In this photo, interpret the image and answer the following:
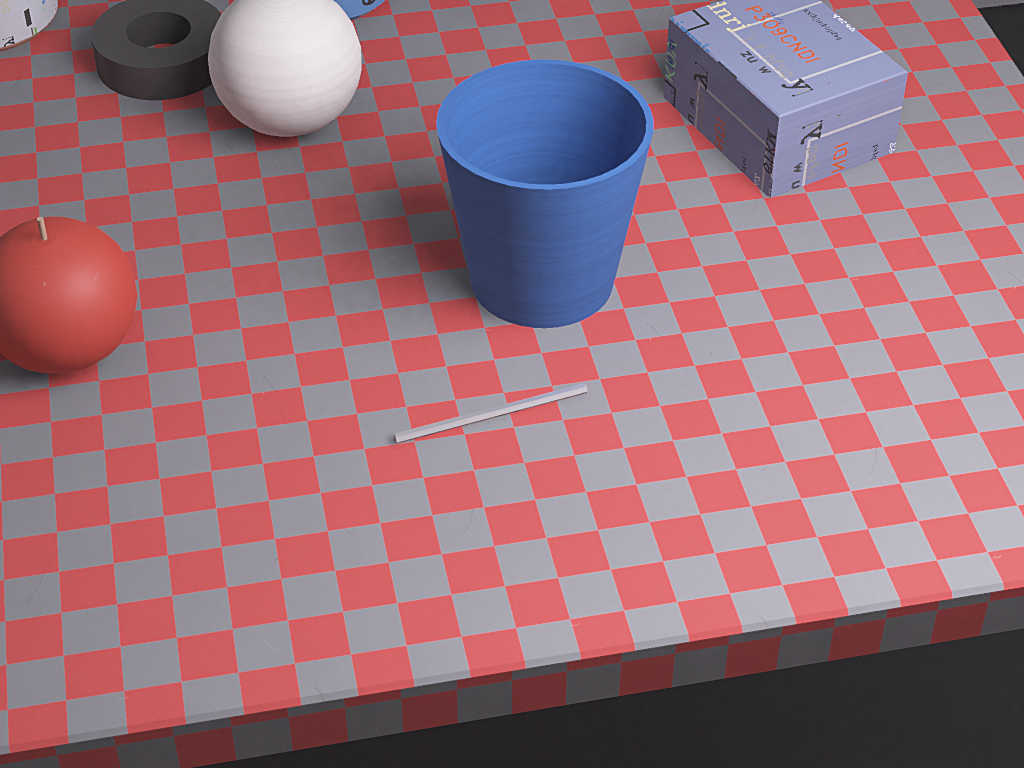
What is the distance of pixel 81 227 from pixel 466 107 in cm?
16.7

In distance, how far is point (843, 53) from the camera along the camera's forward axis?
35.85 inches

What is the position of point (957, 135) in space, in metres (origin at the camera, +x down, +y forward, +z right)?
(-0.119, 0.944, 0.214)

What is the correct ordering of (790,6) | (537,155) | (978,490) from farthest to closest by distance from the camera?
(790,6)
(537,155)
(978,490)

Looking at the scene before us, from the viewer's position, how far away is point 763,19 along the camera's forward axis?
36.64 inches

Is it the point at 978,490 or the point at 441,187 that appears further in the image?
the point at 441,187

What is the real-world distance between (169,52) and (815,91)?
31.3cm

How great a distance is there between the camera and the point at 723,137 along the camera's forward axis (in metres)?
0.926

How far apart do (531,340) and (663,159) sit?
14.1 centimetres

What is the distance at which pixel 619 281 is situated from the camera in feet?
2.842

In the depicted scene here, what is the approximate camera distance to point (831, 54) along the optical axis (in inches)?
35.82

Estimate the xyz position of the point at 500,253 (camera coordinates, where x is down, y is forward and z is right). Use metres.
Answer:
(-0.054, 0.812, -0.005)

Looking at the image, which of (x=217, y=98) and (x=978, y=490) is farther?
(x=217, y=98)

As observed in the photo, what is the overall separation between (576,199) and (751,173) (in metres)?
0.159

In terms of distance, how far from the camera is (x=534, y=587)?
0.740 metres

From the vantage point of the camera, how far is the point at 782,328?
844 mm

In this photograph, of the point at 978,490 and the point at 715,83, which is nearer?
the point at 978,490

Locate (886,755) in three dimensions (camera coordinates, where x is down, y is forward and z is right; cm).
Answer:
(29.0, 153.5, 29.2)

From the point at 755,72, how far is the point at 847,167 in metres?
0.066

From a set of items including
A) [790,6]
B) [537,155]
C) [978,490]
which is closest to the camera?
[978,490]

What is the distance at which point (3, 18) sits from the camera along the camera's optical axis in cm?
97.7

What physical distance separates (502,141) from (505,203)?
7.4 cm

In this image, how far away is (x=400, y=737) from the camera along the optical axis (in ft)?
5.073
